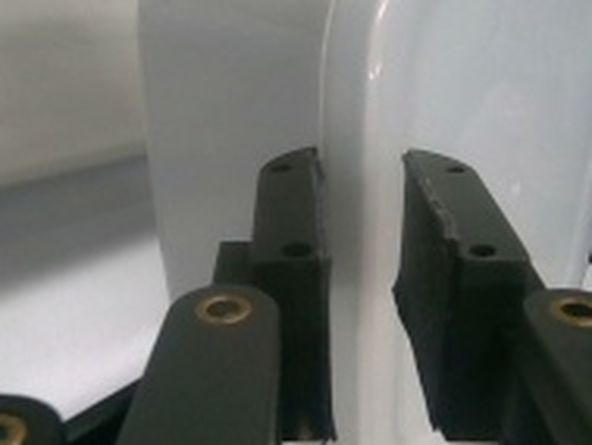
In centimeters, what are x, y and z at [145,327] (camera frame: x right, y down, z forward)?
(-6.5, 4.6, 29.8)

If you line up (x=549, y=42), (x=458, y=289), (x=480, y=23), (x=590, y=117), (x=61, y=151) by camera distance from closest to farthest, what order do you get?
(x=458, y=289) → (x=480, y=23) → (x=549, y=42) → (x=590, y=117) → (x=61, y=151)

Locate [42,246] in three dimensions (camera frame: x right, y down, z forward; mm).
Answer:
(-107, 10, 291)

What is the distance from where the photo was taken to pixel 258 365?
6.5cm

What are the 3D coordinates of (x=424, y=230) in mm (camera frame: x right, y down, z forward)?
(18, 1, 94)

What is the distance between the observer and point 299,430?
0.279 ft

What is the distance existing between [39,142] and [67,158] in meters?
0.013

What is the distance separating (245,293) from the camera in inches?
3.06

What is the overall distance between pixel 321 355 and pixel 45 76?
0.281 m

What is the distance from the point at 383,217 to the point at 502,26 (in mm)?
62

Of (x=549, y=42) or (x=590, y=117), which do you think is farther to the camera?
(x=590, y=117)

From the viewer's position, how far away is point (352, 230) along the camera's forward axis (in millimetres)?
118

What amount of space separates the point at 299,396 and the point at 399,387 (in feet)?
0.187

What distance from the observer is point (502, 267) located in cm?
7.8

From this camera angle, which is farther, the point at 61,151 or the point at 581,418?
the point at 61,151

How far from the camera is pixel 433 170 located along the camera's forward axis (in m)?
0.104

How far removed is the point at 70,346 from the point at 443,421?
0.714ft

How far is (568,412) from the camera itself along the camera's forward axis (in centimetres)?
6.1

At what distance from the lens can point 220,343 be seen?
0.069 metres

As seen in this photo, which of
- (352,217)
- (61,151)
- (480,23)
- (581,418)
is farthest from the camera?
(61,151)

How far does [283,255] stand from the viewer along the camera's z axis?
8.4 centimetres

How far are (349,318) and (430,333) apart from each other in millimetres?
34
